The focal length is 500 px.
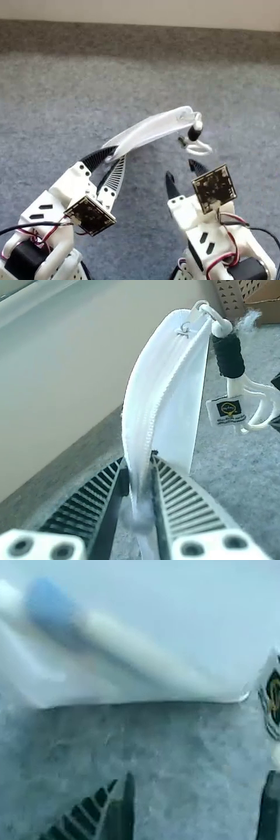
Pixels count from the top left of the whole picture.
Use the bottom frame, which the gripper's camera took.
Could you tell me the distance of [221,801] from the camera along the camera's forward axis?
26.7 cm

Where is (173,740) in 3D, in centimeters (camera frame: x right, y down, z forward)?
(1.9, 2.4, 28.9)

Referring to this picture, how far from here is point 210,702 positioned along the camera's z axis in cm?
30.0

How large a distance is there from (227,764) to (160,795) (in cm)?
4.3

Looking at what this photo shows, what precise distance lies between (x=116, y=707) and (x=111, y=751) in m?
0.031

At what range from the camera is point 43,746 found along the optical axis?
28.5 cm

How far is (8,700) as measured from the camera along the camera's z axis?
30.2 centimetres

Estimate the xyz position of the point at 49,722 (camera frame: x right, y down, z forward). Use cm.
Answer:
(-5.3, 1.3, 29.4)

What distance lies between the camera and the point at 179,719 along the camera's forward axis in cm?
29.7

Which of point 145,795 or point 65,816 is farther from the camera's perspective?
point 145,795

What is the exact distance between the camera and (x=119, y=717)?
0.977ft

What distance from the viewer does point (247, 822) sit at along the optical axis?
0.261 meters

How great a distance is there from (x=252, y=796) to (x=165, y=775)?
0.161ft

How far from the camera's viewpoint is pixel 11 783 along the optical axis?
27.1 centimetres

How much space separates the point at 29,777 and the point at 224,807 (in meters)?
0.106
